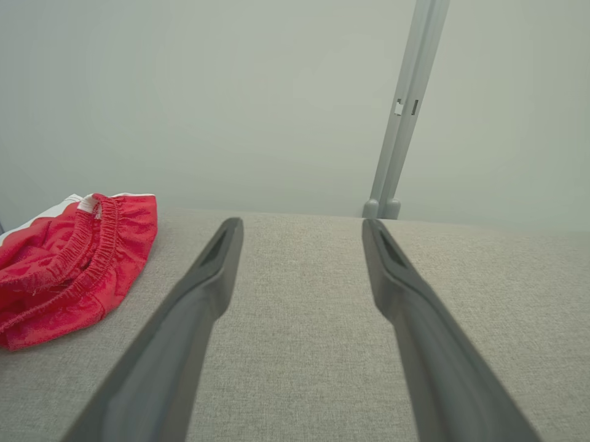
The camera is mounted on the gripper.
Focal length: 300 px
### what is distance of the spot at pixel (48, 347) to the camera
223 mm.

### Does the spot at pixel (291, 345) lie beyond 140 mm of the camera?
Yes.

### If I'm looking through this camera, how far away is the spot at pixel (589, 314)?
301 mm.

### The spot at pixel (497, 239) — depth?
426 mm.

